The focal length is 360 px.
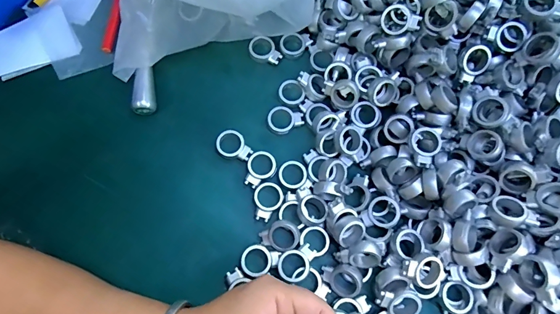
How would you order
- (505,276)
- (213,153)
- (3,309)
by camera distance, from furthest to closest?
(213,153) → (505,276) → (3,309)

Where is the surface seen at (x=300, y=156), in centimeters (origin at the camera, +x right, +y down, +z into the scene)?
(1.9, -0.1, 33.1)

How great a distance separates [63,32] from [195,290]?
281 millimetres

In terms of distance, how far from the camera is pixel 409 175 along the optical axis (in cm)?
31.4

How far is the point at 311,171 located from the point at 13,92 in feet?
0.961

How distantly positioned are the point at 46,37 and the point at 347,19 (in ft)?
0.961

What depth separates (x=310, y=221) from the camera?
0.991ft

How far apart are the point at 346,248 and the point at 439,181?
9.4 cm

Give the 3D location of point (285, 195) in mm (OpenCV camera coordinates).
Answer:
(5, 34, 319)

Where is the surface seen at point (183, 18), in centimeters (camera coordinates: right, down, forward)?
(-9.8, -14.0, 36.1)

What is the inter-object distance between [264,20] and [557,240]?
0.312 metres

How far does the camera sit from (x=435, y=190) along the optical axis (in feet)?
0.958

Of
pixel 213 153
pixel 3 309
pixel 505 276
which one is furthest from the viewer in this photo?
pixel 213 153

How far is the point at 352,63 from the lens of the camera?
34.2 cm

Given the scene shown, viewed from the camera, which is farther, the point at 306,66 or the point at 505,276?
the point at 306,66

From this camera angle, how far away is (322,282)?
297 mm

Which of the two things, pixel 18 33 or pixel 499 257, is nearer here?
pixel 499 257

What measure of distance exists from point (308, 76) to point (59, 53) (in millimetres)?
244

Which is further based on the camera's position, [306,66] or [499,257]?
[306,66]

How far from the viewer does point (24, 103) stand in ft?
1.107

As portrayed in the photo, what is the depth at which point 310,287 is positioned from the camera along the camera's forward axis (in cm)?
30.2

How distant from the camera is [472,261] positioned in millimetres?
278

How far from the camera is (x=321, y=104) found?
340 mm
